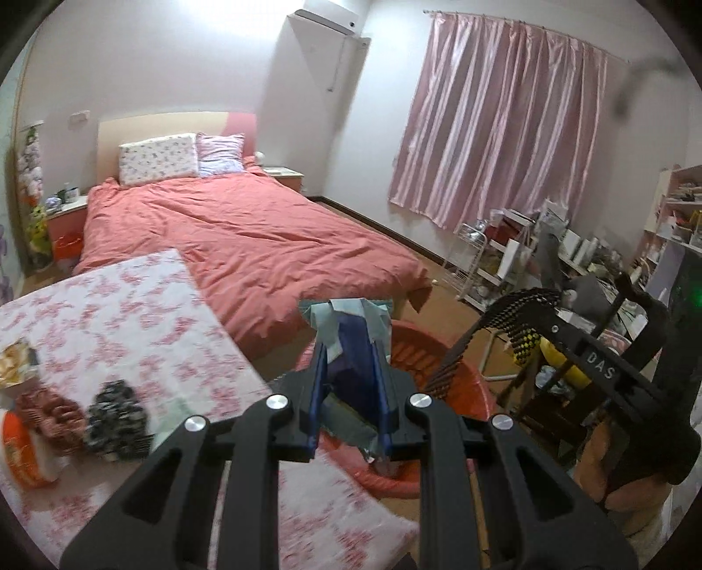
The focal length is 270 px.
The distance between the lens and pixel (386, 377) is 0.1m.
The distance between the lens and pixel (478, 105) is 1.7m.
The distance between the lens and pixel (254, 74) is 1.8m.
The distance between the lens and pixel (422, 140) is 2.2m.
